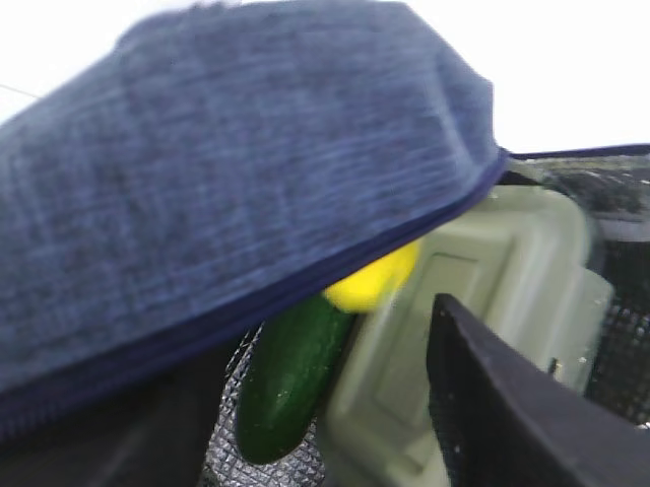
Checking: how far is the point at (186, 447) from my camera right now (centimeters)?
9.2 centimeters
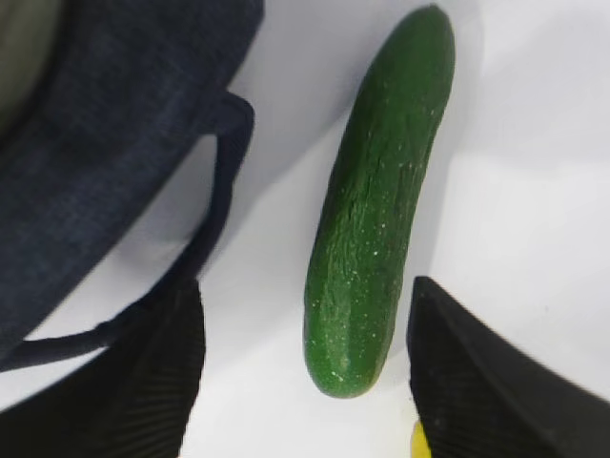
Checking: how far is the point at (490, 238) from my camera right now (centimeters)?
25.5 centimeters
